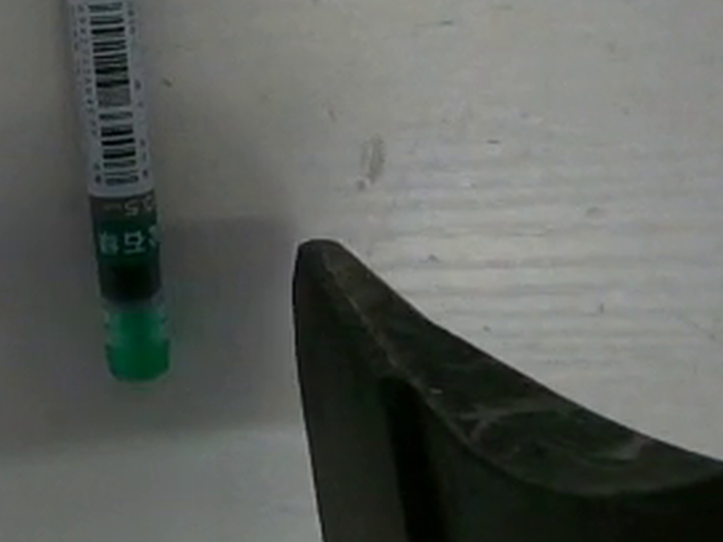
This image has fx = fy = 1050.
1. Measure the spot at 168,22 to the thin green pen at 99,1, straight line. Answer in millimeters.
Somewhere around 13 millimeters.
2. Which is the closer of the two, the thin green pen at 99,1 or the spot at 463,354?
I'd say the spot at 463,354.
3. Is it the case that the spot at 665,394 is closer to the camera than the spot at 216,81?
No.
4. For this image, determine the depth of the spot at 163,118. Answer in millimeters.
152 millimeters.
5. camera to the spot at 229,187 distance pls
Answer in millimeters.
Looks like 157 millimeters.
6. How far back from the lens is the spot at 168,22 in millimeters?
Estimated at 147 millimeters.
